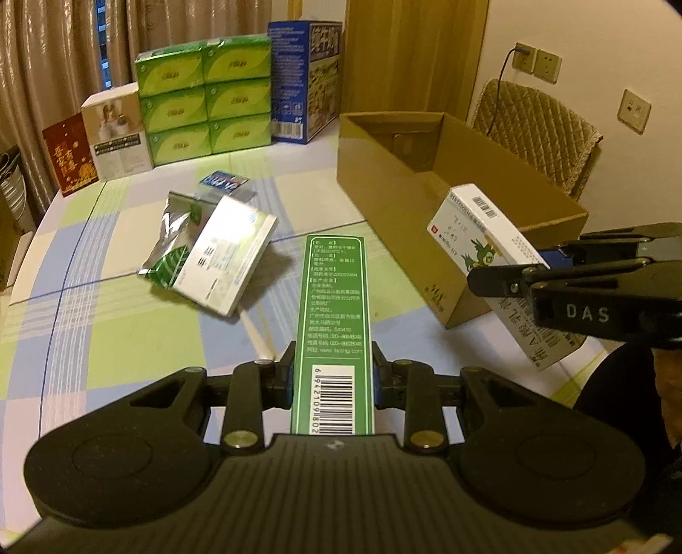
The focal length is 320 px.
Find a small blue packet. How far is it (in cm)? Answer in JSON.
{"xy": [224, 181], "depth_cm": 46.9}
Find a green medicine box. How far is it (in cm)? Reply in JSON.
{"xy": [335, 315], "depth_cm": 12.3}
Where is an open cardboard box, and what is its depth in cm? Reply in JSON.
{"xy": [398, 206], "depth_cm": 36.2}
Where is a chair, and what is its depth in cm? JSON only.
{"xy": [537, 132], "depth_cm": 67.6}
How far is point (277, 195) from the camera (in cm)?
50.3
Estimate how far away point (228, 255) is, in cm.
32.2
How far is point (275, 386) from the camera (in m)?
0.098
